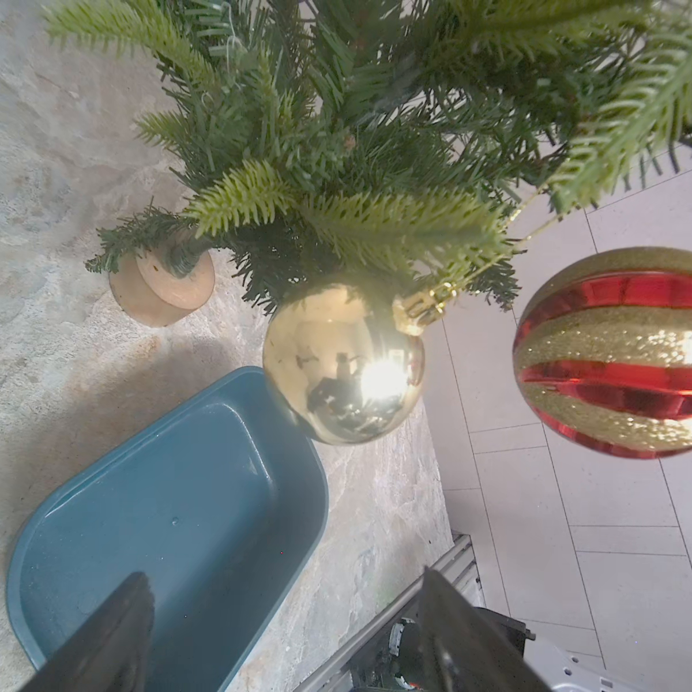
Input: I need to point straight at the gold ball at x=340, y=358. How much left/right, how much up/down?
Output: Right by 1.6 centimeters / up by 3.5 centimeters
Input: End effector frame, image vertical: up or down toward the red-and-gold striped ball at x=644, y=352?
Output: Up
Input: Does the dark teal tray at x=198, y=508 lie left or right of the jaws?
Output: Left
Input: Looking at the image, does the red-and-gold striped ball at x=644, y=352 sit to the right of the end effector? Reply YES or NO.
Output: YES
